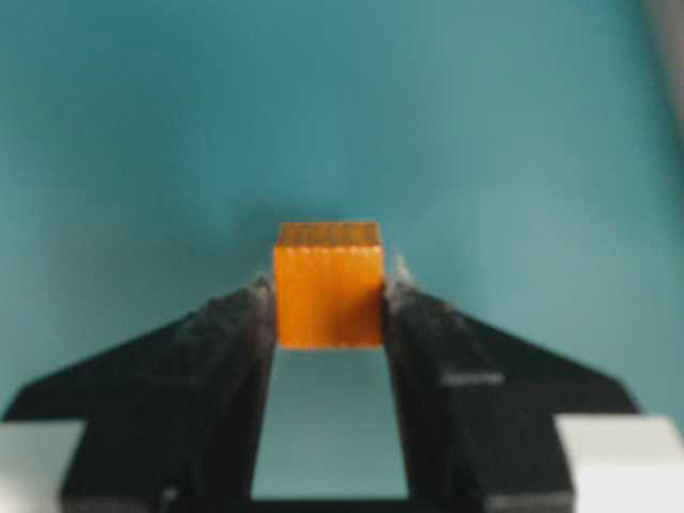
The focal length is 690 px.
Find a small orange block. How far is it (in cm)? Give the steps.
Location: (328, 282)
Edges: (328, 222), (328, 348)
Size in pixels = 348 - 222 = 126 px
Physical size ≈ 3.0 cm
Distance = focal length · physical size / size in pixels = 690 · 3.0 / 126 = 16.4 cm
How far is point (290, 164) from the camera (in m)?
0.220
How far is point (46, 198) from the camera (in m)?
0.241
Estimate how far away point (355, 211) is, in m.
0.219
